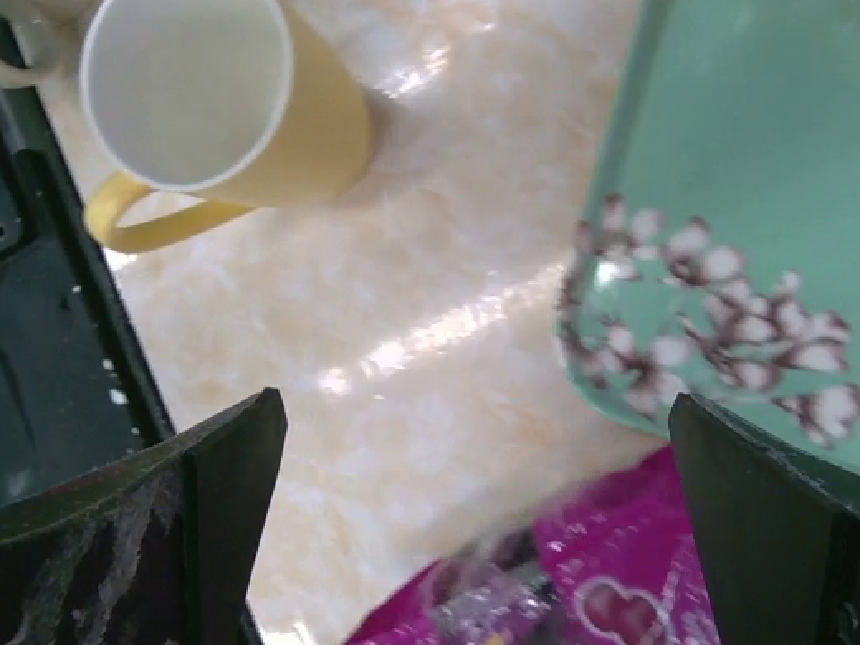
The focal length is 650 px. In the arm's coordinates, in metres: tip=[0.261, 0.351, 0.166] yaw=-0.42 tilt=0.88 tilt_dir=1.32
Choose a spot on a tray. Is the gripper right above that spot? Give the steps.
Tray: pixel (794, 260)
Where the gripper would land: (544, 359)
Offset right in the picture ≈ 0.106 m
Offset up in the picture ≈ 0.045 m
Picture right, in the arm's axes = (cos(yaw), sin(yaw)) = (cos(-0.42), sin(-0.42)) = (0.913, -0.408)
Picture up, in the arm's axes = (-sin(yaw), cos(yaw)) = (0.408, 0.913)
Move = offset right * picture right + offset up * picture up = 0.106 * (0.913, -0.408) + 0.045 * (0.408, 0.913) = (0.115, -0.002) m
Goal = tip + move = (0.261, 0.351) + (0.115, -0.002) = (0.376, 0.349) m
Length of the move = sqrt(0.115^2 + (-0.002)^2) = 0.115 m
Lined up (within 0.02 m)? 0.115 >= 0.02, so no
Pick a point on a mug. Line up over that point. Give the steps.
Mug: pixel (217, 98)
Where the gripper would land: (544, 359)
Offset right in the picture ≈ -0.136 m
Offset up in the picture ≈ 0.111 m
Picture right, in the arm's axes = (cos(yaw), sin(yaw)) = (cos(-0.42), sin(-0.42)) = (0.913, -0.408)
Picture up, in the arm's axes = (-sin(yaw), cos(yaw)) = (0.408, 0.913)
Move = offset right * picture right + offset up * picture up = -0.136 * (0.913, -0.408) + 0.111 * (0.408, 0.913) = (-0.079, 0.157) m
Goal = tip + move = (0.261, 0.351) + (-0.079, 0.157) = (0.182, 0.508) m
Length of the move = sqrt((-0.079)^2 + 0.157^2) = 0.176 m
Lined up already (within 0.02 m)? 0.176 >= 0.02, so no
